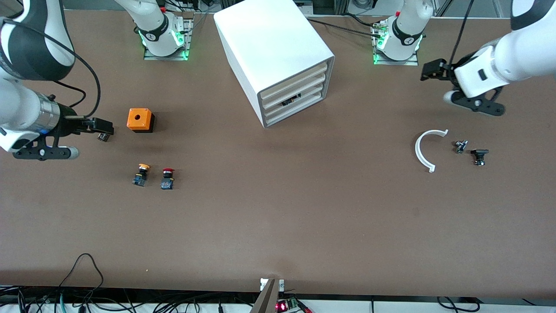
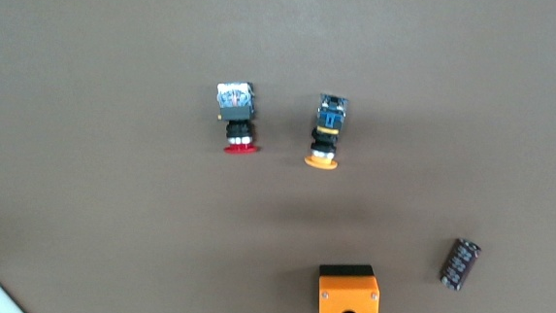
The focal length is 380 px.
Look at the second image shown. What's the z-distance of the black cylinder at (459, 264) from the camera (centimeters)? About 48.0 cm.
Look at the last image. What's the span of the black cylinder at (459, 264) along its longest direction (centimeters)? About 6.6 cm.
